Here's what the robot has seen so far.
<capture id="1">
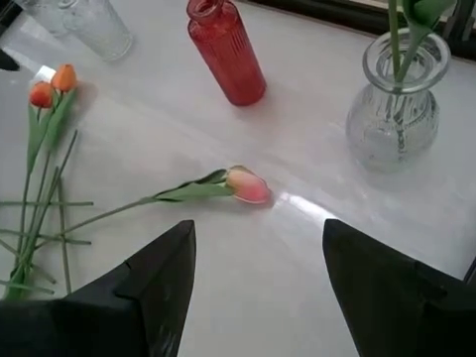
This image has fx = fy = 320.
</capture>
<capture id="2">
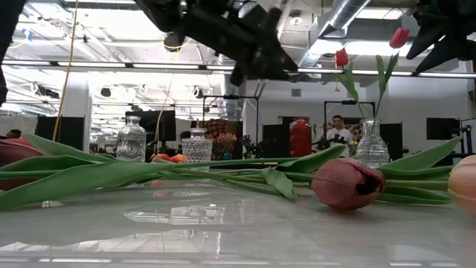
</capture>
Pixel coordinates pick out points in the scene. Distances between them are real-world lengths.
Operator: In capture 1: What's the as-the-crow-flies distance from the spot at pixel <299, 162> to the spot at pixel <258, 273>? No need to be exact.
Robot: 0.12 m
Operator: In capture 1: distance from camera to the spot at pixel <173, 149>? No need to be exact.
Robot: 0.40 m
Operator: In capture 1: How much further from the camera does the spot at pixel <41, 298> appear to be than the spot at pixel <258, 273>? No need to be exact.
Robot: 0.07 m
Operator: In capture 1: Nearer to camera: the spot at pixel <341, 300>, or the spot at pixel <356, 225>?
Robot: the spot at pixel <341, 300>
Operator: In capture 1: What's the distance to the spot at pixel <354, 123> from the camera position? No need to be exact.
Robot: 0.28 m
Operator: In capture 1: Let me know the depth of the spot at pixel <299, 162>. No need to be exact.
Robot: 0.34 m
